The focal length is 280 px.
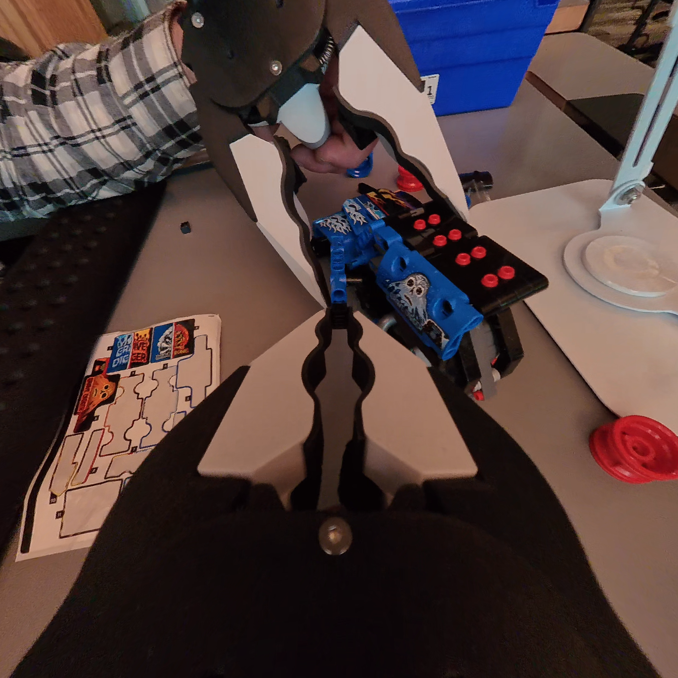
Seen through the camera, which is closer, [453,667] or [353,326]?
[453,667]

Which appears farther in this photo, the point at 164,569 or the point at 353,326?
the point at 353,326

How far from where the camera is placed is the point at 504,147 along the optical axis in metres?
0.335

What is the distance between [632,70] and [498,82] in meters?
0.251

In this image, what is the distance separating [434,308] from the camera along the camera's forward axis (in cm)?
11.7

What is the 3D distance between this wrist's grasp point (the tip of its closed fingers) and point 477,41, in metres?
0.394

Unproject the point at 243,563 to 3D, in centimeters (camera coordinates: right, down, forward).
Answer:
(-1.5, 3.6, 4.6)

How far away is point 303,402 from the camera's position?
80 millimetres

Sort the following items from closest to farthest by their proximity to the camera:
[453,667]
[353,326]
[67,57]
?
[453,667] → [353,326] → [67,57]

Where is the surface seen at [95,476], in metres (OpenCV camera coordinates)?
(-0.145, 0.082, 0.169)

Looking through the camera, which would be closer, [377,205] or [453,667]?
[453,667]

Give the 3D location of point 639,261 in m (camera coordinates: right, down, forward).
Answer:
(0.226, -0.058, 0.214)

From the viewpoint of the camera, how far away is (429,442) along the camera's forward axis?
7.0cm

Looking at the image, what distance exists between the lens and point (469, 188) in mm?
286

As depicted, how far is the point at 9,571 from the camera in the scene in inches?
5.86

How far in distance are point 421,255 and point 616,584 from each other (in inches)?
6.85

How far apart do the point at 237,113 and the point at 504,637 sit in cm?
20.6

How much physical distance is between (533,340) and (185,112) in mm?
318

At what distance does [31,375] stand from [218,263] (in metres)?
0.152

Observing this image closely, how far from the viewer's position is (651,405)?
167 millimetres

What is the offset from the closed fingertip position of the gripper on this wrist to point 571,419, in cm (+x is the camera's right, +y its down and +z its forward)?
(13.8, 6.3, 1.7)

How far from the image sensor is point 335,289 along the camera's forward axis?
0.143 meters

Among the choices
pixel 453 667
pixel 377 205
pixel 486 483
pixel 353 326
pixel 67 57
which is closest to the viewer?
pixel 453 667

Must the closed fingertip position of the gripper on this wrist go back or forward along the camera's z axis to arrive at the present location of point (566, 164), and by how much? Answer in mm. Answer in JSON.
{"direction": "forward", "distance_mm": 154}

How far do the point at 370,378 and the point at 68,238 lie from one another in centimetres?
32.8

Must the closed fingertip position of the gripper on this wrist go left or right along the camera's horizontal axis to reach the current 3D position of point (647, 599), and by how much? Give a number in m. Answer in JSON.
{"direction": "right", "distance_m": 0.136}

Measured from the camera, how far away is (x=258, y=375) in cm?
9.0
